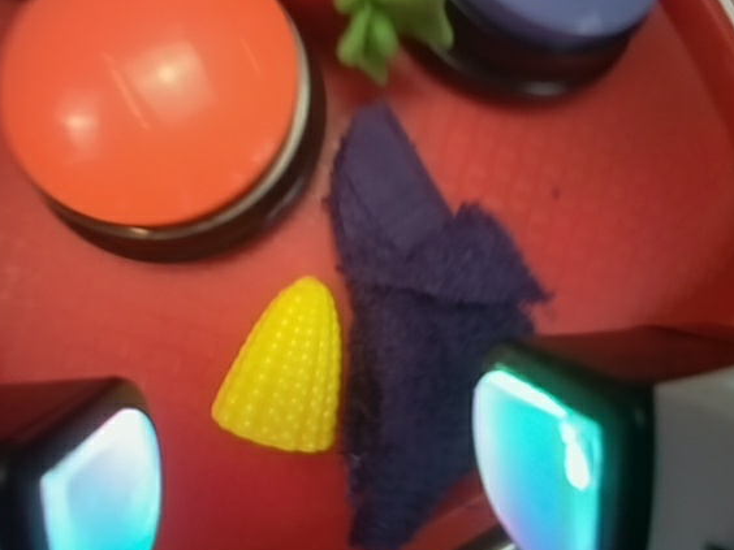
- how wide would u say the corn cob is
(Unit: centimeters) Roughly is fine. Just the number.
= 3
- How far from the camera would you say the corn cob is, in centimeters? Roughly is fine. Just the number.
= 11
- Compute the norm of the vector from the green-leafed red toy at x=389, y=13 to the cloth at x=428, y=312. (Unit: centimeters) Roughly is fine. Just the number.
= 8
